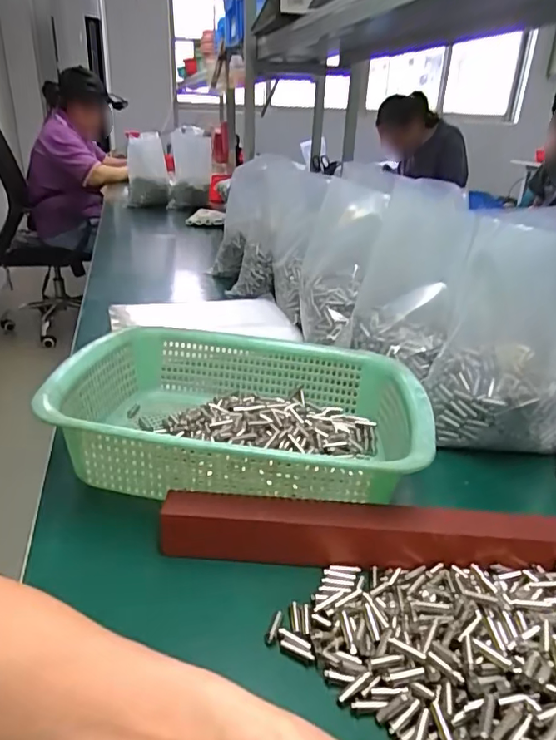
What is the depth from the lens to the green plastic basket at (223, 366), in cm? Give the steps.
Opposite edges: (32, 411), (433, 416)
Real size across the view: about 35.2 cm
Apparent size = sqrt((433 - 32)^2 + (416 - 411)^2) = 401 px
Focal length: about 530 px
Distance = focal length * real size / apparent size = 530 * 35.2 / 401 = 46.5 cm
